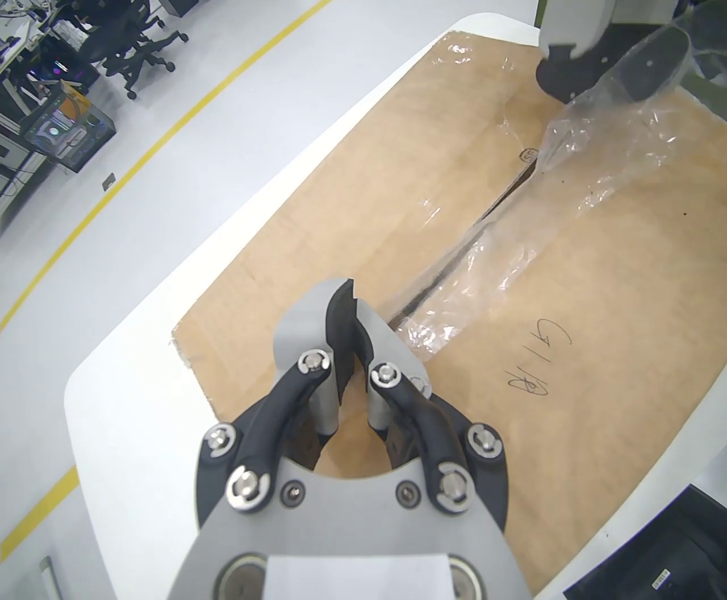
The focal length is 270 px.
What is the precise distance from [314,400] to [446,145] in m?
0.16

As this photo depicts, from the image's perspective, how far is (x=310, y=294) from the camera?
11.5 cm

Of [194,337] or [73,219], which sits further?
[73,219]

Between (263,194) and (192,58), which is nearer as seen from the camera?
(263,194)

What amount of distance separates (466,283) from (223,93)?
2170 mm

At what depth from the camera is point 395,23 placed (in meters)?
1.38

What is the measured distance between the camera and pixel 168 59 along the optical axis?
2.01 metres

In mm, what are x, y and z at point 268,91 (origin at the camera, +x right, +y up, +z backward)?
(-485, 1212, -1507)

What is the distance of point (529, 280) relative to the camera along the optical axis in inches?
5.03

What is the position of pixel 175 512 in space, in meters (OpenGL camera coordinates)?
(-0.228, -0.271, -0.328)

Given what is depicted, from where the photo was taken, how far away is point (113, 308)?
137.1 cm

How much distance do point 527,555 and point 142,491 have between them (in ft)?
1.53

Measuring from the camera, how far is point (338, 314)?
0.359 feet

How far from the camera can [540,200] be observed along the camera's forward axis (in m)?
0.14

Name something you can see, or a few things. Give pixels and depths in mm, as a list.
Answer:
- pen scrawl (538, 364): 118 mm

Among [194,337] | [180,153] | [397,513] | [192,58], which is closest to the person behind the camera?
[397,513]

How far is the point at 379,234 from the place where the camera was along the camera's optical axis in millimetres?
158

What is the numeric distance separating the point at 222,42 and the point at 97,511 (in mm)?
2718
